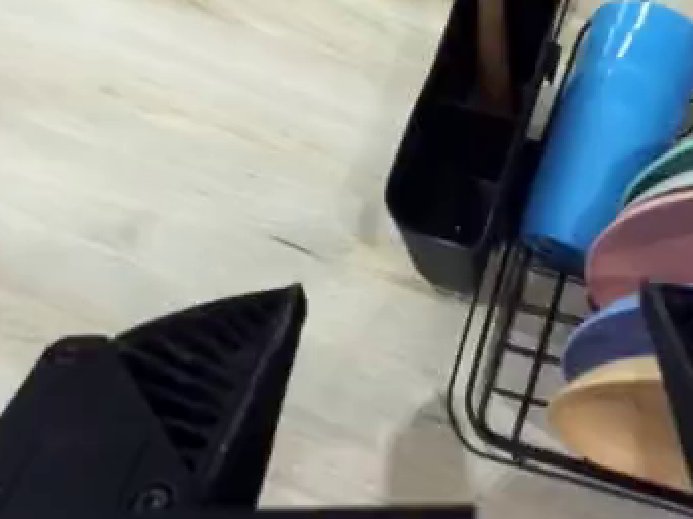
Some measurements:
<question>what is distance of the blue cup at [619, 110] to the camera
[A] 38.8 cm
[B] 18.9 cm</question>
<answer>A</answer>
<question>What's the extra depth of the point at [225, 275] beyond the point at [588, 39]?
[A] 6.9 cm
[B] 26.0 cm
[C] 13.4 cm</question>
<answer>A</answer>
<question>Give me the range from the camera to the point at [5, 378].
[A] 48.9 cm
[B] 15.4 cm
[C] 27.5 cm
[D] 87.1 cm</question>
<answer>A</answer>
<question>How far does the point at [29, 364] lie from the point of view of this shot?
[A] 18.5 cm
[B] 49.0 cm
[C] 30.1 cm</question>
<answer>B</answer>
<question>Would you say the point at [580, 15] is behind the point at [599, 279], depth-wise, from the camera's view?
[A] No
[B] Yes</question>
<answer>B</answer>
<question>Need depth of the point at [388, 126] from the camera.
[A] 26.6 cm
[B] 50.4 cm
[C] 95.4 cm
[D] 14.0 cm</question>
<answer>B</answer>
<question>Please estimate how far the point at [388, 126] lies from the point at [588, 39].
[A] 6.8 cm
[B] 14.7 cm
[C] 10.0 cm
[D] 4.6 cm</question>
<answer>B</answer>
